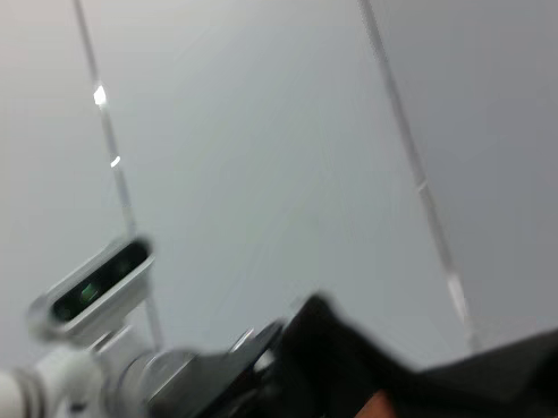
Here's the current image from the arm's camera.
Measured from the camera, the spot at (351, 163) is 963 millimetres away.
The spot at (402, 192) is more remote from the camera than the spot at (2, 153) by 129 millimetres.
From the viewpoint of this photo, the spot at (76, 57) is 898 millimetres away.
